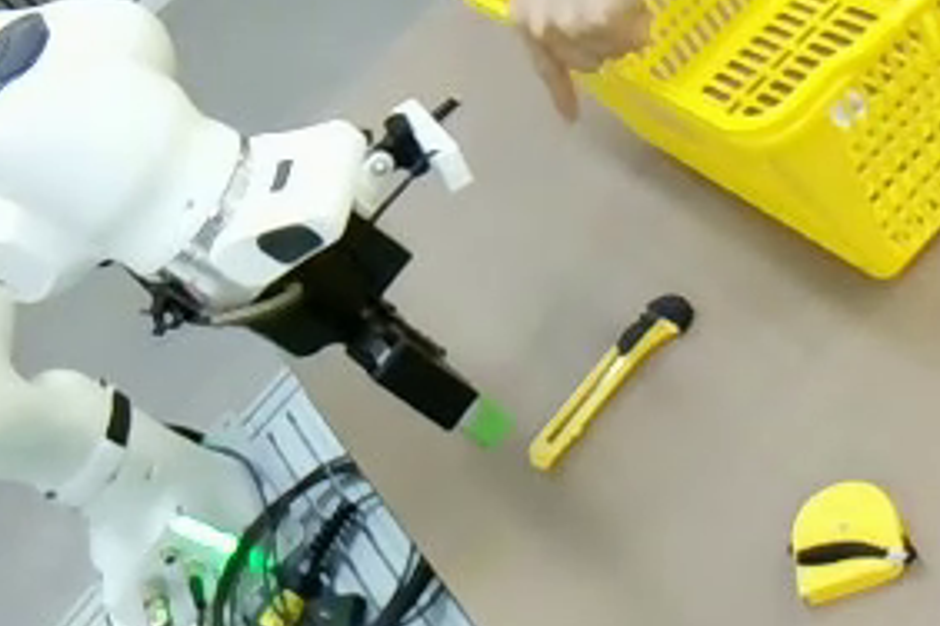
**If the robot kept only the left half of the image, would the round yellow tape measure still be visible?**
No.

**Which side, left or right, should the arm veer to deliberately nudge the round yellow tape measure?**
Right.

